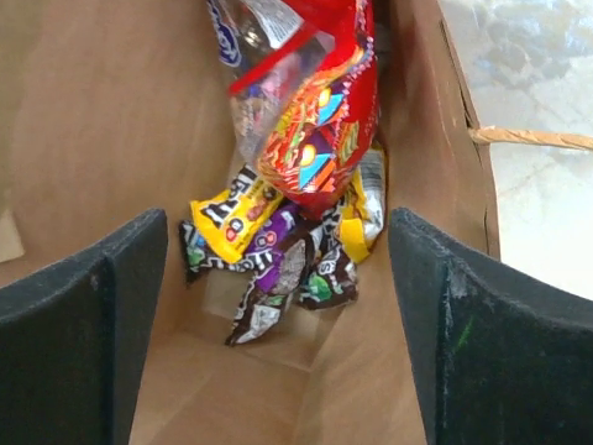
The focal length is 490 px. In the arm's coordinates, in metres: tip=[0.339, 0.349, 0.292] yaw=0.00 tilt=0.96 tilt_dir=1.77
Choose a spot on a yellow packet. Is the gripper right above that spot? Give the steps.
Yellow packet: at (362, 221)
Where the gripper would land: (361, 198)
Error right in the picture ≈ 0.001 m
Error up in the picture ≈ -0.017 m
Picture right, in the arm's axes = (cos(yaw), sin(yaw)) = (cos(0.00), sin(0.00)) = (1.000, 0.000)
Picture up, in the arm's axes = (-sin(yaw), cos(yaw)) = (0.000, 1.000)
Move = error right × picture right + error up × picture up = 0.001 × (1.000, 0.000) + (-0.017) × (0.000, 1.000) = (0.001, -0.017) m
Target = tip + move = (0.339, 0.349) + (0.001, -0.017) = (0.340, 0.332) m
Distance to move = √(0.001² + (-0.017)²) = 0.017 m
Lined up (within 0.02 m)? 0.017 < 0.02, so yes
